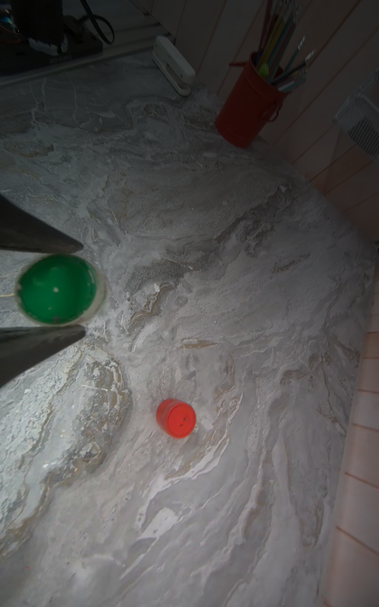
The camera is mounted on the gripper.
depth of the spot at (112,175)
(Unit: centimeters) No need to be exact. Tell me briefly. It's 33 centimetres away.
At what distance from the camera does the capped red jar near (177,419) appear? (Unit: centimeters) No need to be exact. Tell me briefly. 22 centimetres or so.
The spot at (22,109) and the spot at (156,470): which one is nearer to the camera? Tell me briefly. The spot at (156,470), it seems.
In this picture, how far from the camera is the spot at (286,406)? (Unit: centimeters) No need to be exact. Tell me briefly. It's 32 centimetres away.
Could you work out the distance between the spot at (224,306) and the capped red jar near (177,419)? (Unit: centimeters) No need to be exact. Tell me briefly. Just about 17 centimetres.
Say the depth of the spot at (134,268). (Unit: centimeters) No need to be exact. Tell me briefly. I'd estimate 29 centimetres.
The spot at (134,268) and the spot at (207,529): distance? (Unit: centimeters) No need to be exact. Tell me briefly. My estimate is 31 centimetres.
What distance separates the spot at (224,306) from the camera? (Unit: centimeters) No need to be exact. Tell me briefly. The depth is 33 centimetres.
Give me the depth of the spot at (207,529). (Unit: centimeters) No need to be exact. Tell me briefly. That's 23 centimetres.
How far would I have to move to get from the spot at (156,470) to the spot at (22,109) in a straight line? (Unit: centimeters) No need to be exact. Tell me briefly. It comes to 50 centimetres.
